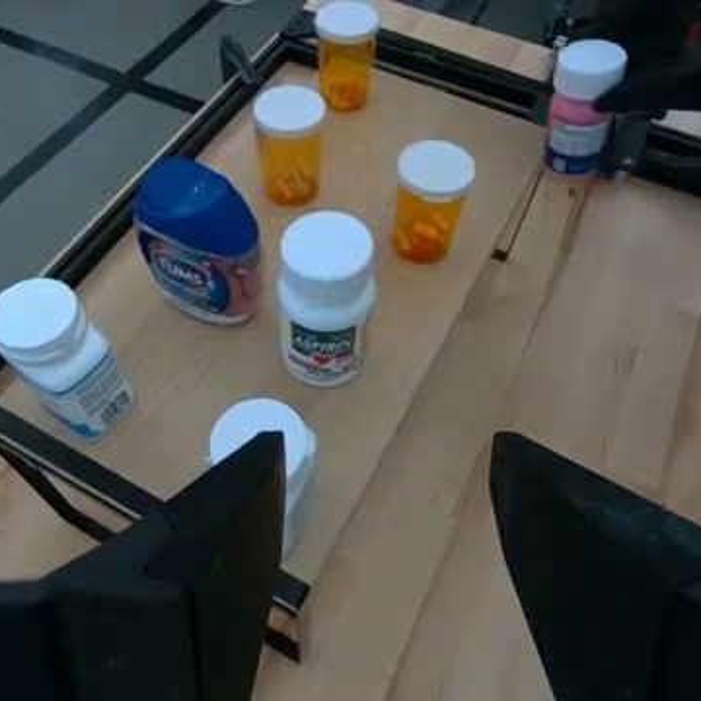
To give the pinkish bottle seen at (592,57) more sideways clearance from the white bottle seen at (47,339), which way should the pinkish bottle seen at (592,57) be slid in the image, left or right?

right

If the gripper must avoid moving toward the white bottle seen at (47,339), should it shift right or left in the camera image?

right

